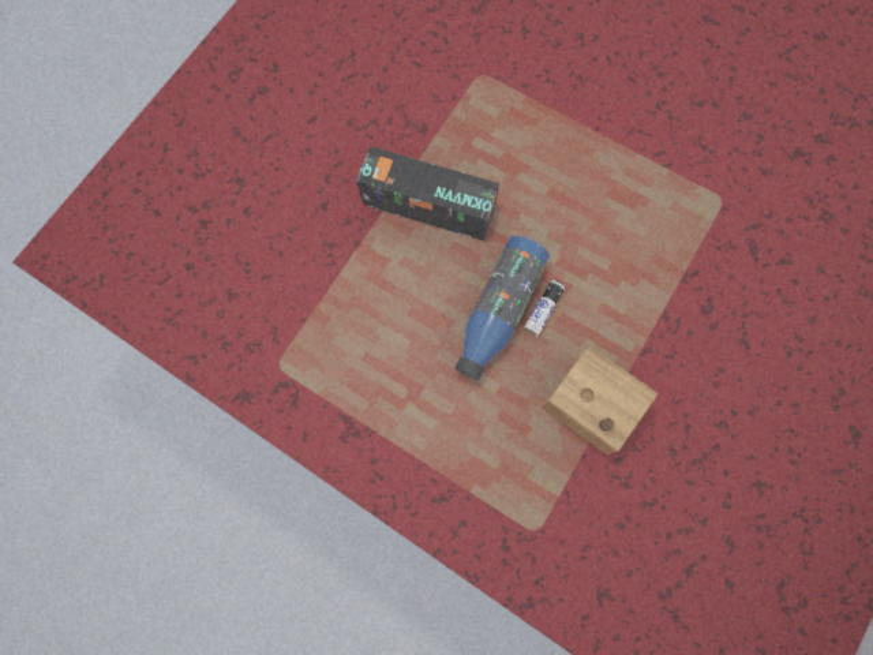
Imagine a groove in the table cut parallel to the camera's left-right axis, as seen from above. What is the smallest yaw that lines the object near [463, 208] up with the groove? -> 19 deg
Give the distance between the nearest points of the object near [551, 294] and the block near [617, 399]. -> 49 mm
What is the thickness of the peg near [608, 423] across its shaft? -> 12 mm
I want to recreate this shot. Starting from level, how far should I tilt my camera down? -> 75 deg
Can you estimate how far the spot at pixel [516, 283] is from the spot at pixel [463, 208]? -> 101 mm
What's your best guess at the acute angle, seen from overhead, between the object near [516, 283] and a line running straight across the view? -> 63 deg
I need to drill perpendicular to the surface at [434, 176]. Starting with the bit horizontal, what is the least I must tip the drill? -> 90 deg
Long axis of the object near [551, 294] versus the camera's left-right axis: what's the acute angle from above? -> 59 deg
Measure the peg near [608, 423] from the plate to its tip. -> 14 mm
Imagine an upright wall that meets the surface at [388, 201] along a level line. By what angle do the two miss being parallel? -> 0 deg
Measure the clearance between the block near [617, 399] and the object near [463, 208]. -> 172 mm
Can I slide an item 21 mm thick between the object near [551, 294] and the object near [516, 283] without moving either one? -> No
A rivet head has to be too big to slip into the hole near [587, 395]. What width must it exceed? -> 15 mm
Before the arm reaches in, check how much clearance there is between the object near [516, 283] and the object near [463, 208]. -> 27 mm
